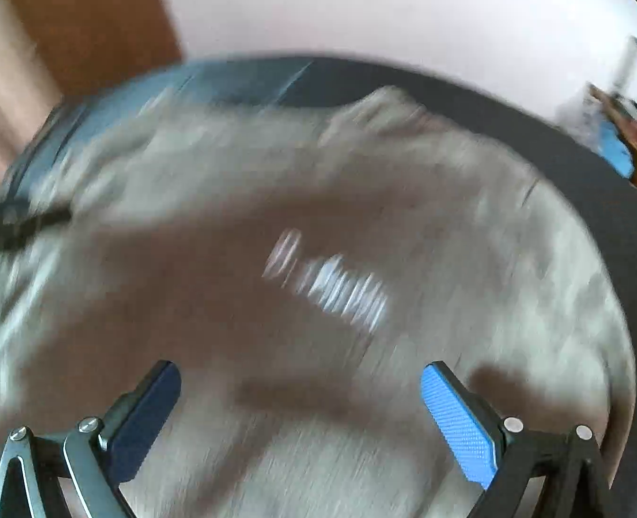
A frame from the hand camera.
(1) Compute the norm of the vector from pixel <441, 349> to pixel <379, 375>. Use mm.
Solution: 35 millimetres.
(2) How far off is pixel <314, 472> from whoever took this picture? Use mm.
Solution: 108 millimetres.
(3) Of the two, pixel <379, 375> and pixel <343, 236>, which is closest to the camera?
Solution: Pixel <379, 375>.
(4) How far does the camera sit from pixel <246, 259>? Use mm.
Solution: 163 millimetres.
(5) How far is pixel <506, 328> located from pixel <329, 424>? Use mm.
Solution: 109 millimetres.
